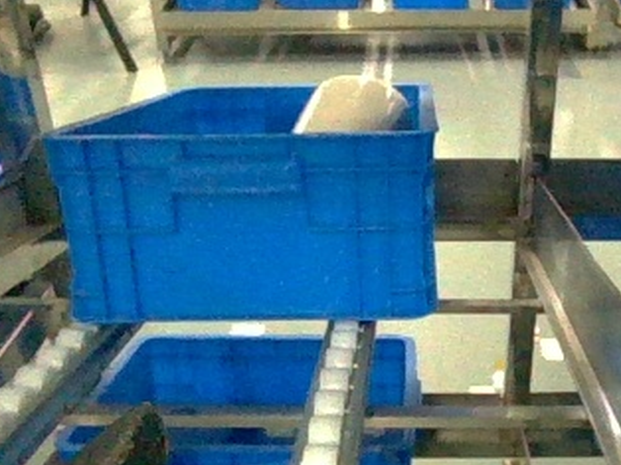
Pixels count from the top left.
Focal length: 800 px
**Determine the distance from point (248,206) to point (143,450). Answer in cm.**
~56.4 centimetres.

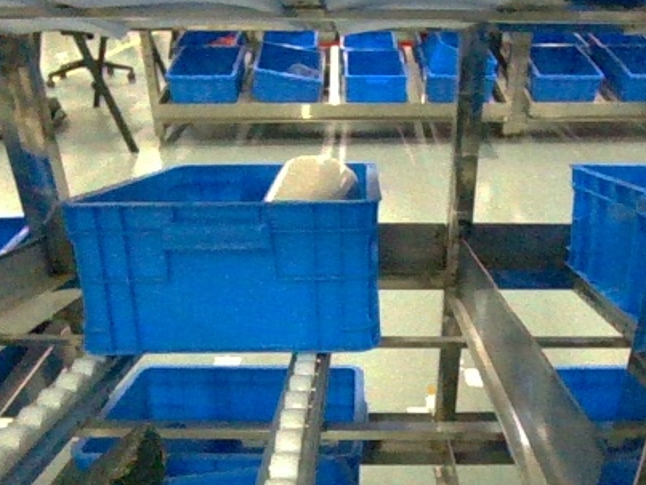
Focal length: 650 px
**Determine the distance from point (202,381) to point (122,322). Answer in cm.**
~57.8 centimetres.

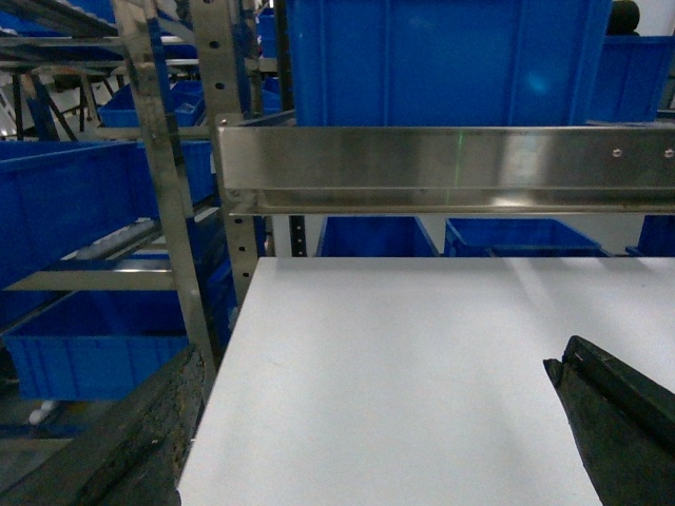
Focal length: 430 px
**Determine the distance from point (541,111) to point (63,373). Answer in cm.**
~107.9 centimetres.

